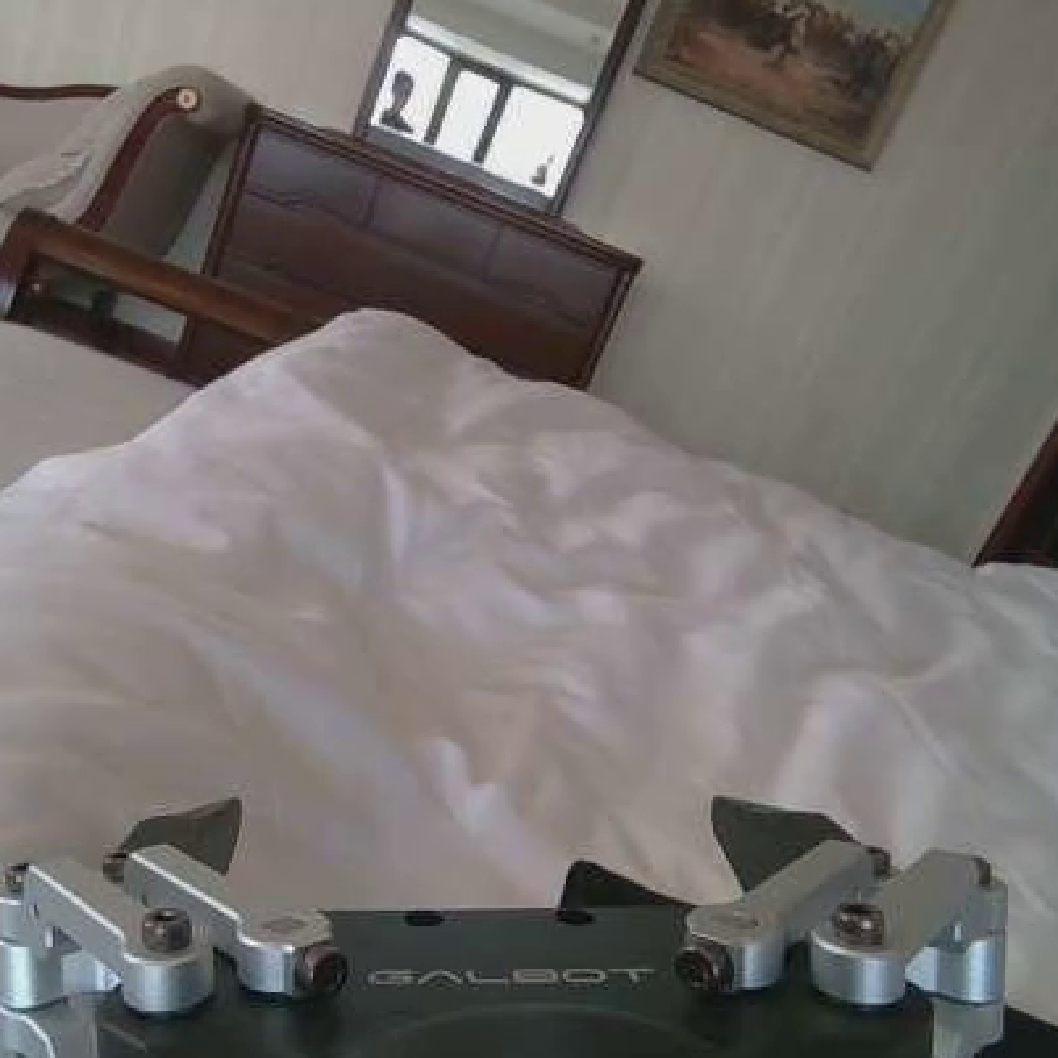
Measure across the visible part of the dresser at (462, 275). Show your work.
Physical size ≈ 111.8 cm
Opposite edges: (229, 188), (608, 330)
Size in the image = √((608 − 229)² + (330 − 188)²) = 405 px
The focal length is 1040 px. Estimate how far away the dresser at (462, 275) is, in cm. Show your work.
Distance from the camera = focal length × physical size / size in the image = 1040 × 111.8 / 405 = 287.1 cm
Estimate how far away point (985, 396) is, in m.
3.413
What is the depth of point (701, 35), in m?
3.083
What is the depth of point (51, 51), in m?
3.154
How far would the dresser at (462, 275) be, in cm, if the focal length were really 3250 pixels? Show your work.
Distance from the camera = focal length × physical size / size in the image = 3250 × 111.8 / 405 = 897.2 cm
